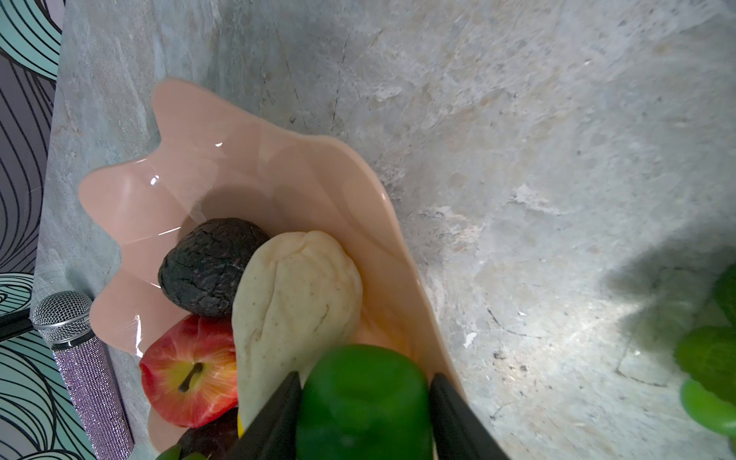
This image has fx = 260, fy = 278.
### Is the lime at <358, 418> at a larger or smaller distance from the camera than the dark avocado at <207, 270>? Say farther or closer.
Closer.

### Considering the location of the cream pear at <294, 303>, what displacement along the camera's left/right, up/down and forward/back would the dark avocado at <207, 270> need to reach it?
Right 5.3 cm / down 1.0 cm / back 2.6 cm.

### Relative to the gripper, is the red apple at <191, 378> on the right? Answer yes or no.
No.

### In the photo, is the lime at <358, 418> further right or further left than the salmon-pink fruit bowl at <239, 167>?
Right.

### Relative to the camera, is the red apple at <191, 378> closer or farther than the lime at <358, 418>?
Farther.

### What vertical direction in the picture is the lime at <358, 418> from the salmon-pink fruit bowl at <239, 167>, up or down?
Down.

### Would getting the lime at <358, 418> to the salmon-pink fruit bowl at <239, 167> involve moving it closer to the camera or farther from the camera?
Farther.

